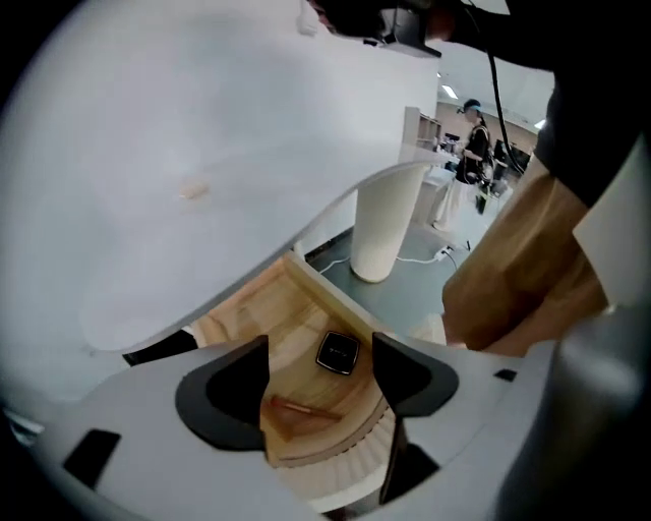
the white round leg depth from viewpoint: 59.9 cm
